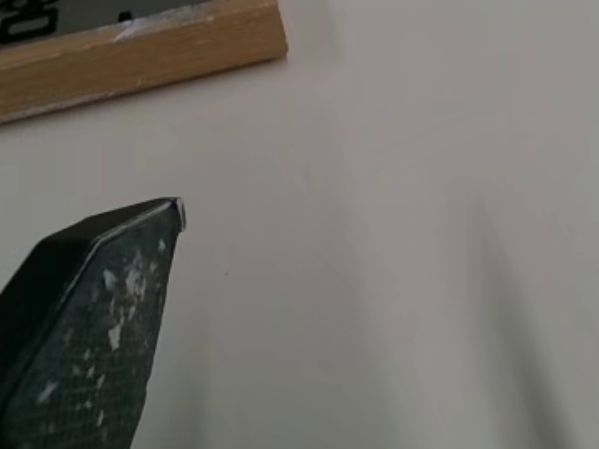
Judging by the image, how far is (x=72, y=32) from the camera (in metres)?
0.206

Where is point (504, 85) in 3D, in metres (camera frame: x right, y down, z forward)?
(0.063, -0.042, 0.194)

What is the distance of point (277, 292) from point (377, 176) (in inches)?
1.73

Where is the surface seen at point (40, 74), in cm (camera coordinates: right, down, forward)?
(-7.8, -4.6, 20.5)

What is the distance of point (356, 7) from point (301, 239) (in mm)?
98

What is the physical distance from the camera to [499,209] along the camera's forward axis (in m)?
0.170

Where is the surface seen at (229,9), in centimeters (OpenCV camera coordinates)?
(-2.1, -6.6, 20.0)

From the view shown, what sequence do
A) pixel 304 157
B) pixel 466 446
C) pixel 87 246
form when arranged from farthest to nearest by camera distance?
pixel 304 157, pixel 466 446, pixel 87 246

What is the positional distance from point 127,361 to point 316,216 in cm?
10.1

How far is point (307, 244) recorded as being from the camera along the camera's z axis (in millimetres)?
175

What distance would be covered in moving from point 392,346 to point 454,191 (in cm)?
4.7

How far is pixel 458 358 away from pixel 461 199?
0.045 metres

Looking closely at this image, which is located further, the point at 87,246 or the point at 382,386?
the point at 382,386

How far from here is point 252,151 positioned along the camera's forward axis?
19.8cm

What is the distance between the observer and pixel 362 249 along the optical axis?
17.1cm

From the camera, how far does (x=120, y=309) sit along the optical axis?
8.1 centimetres

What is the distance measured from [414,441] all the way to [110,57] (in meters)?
0.142

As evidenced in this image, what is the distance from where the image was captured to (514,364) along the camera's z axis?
147mm

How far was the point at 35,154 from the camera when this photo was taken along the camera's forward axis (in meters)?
0.213

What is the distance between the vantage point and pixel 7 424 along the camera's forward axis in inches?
2.34

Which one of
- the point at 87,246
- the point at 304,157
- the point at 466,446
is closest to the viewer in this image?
the point at 87,246

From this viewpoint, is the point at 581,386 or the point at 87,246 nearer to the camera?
the point at 87,246

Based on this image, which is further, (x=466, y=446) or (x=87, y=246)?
(x=466, y=446)
